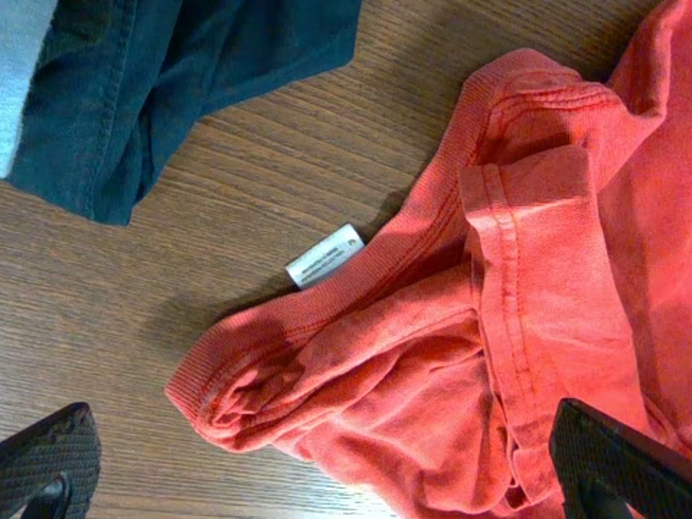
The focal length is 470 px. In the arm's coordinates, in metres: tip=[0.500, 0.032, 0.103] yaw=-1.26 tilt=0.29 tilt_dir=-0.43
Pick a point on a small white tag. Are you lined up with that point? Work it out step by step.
Small white tag: pixel (329, 254)
Spot straight below the gripper: (277, 278)
Error right in the picture ≈ 0.022 m
Error up in the picture ≈ 0.010 m
Picture right, in the arm's axes = (cos(yaw), sin(yaw)) = (cos(-1.26), sin(-1.26)) = (0.306, -0.952)
Picture up, in the arm's axes = (-sin(yaw), cos(yaw)) = (0.952, 0.306)
Move = error right · picture right + error up · picture up = 0.022 · (0.306, -0.952) + 0.010 · (0.952, 0.306) = (0.016, -0.018) m
Target = tip + move = (0.500, 0.032) + (0.016, -0.018) = (0.516, 0.014) m
Length of the move = √(0.016² + (-0.018)²) = 0.024 m
Lined up (within 0.02 m)? 0.024 ≥ 0.02, so no
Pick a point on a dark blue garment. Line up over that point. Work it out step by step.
Dark blue garment: pixel (188, 56)
Spot straight below the gripper: (277, 278)
Error right in the picture ≈ -0.029 m
Error up in the picture ≈ 0.081 m
Picture right, in the arm's axes = (cos(yaw), sin(yaw)) = (cos(-1.26), sin(-1.26)) = (0.306, -0.952)
Picture up, in the arm's axes = (-sin(yaw), cos(yaw)) = (0.952, 0.306)
Move = error right · picture right + error up · picture up = -0.029 · (0.306, -0.952) + 0.081 · (0.952, 0.306) = (0.068, 0.052) m
Target = tip + move = (0.500, 0.032) + (0.068, 0.052) = (0.568, 0.084) m
Length of the move = √(0.068² + 0.052²) = 0.086 m
Already lined up (within 0.02 m)? 0.086 ≥ 0.02, so no
